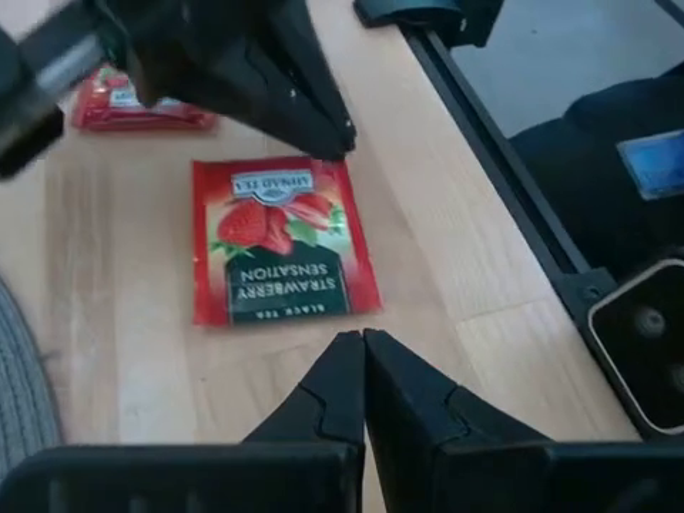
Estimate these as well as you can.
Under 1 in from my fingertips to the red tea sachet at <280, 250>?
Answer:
No
